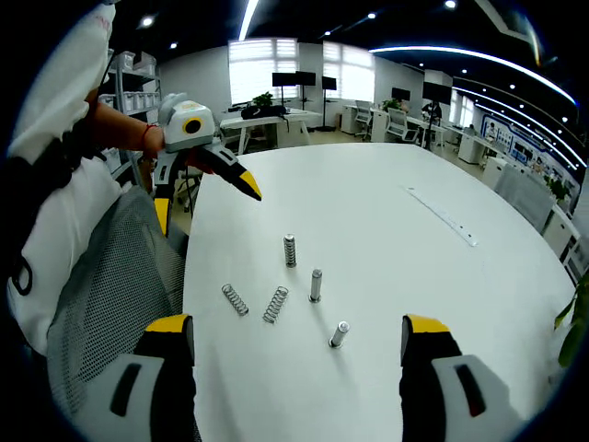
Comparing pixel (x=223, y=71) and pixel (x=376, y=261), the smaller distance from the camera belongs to pixel (x=376, y=261).
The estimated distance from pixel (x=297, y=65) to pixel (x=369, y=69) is 2.07 m.
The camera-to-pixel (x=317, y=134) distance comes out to 4.17 m.
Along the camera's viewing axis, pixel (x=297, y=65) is 3.38 m out.
